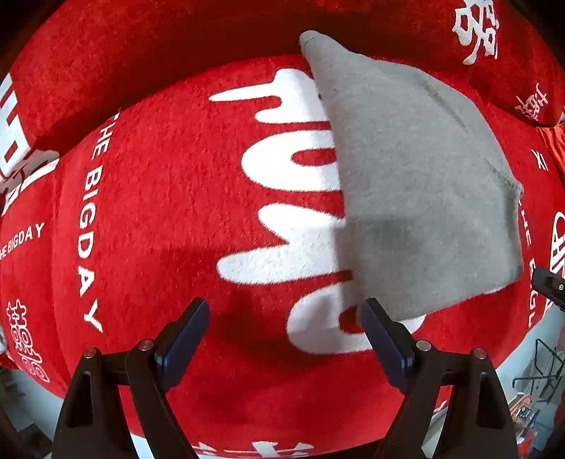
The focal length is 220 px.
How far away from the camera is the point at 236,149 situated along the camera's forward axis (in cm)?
18.3

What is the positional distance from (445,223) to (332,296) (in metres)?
0.101

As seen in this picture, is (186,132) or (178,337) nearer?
(178,337)

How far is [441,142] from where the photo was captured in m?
0.136

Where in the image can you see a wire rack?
[544, 371]

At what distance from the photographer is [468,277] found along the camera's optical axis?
119 millimetres

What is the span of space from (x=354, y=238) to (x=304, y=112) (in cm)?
13.7

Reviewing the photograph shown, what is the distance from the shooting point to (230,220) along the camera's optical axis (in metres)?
0.169

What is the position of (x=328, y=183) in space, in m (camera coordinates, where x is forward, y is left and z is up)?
(0.174, -0.036, 0.047)

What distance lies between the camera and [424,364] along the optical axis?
0.186 ft

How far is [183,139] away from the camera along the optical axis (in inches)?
7.44

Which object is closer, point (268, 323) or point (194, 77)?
point (268, 323)

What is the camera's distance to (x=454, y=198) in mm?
128

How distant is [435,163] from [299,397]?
0.217m

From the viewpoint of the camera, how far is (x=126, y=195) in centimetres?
17.7

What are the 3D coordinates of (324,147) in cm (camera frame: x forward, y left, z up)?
(18.2, -3.6, 8.4)

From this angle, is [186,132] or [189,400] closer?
[189,400]

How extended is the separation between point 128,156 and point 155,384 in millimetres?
241
